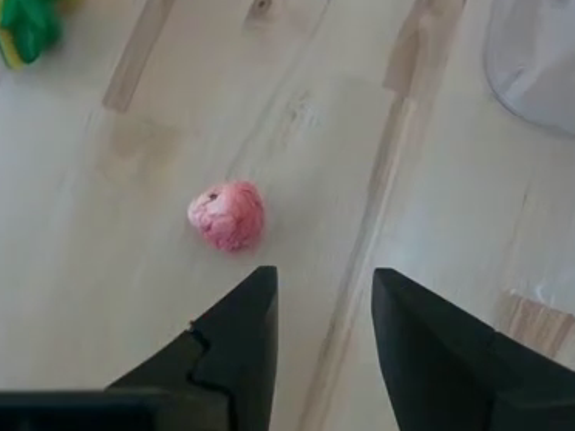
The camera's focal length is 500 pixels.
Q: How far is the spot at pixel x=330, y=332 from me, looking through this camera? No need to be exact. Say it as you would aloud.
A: Nineteen centimetres.
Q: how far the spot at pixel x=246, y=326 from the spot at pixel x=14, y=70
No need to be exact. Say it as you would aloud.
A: Nineteen centimetres.
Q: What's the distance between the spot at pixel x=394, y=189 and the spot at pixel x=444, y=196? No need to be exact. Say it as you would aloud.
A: Two centimetres.
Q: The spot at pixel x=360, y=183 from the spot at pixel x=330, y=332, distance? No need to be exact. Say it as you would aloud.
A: Six centimetres.
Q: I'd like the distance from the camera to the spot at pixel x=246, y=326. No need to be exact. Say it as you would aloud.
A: Eight centimetres.
